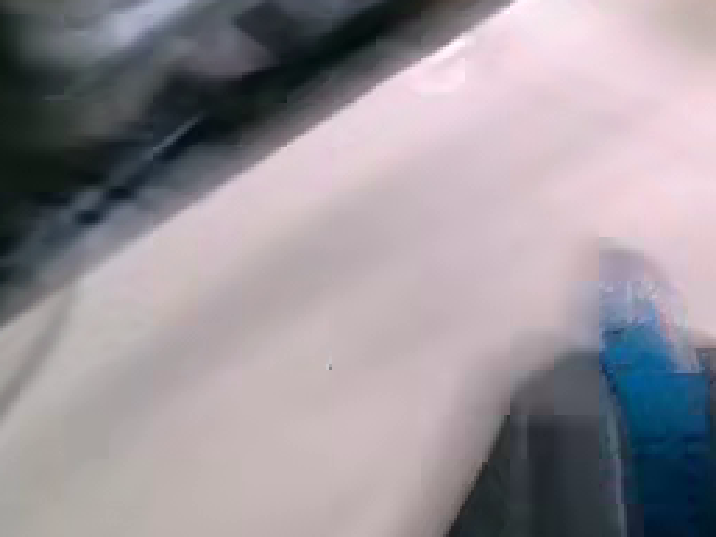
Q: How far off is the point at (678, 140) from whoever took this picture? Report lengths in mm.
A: About 451 mm
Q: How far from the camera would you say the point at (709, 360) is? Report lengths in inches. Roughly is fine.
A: About 3 in
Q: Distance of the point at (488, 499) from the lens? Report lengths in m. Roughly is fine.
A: About 0.07 m
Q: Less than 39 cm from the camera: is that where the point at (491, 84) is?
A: No
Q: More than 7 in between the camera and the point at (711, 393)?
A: No
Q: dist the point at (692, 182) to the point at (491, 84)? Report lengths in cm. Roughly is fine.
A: About 20 cm
